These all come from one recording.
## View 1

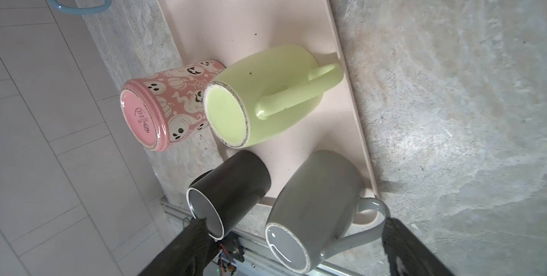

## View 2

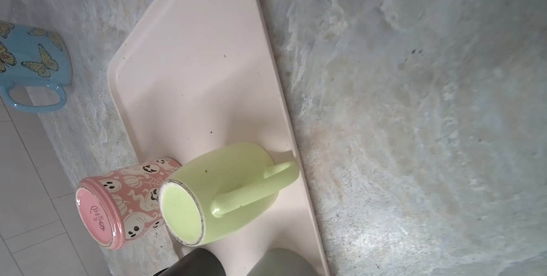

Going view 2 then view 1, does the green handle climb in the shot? yes
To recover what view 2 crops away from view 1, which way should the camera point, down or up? down
